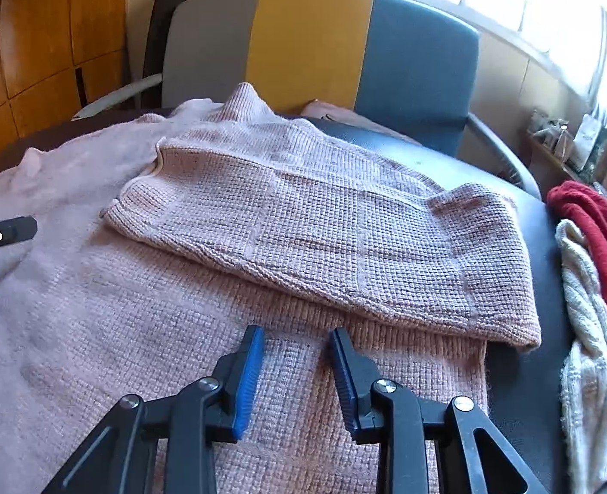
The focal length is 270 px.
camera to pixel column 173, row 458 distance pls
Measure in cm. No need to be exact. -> 4 centimeters
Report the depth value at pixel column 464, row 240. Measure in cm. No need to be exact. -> 17 centimeters
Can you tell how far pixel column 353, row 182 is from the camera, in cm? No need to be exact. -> 22 centimeters
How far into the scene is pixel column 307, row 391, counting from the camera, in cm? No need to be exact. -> 12 centimeters
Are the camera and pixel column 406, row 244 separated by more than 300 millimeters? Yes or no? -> no
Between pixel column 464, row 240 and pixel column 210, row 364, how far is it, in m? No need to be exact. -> 0.19 meters
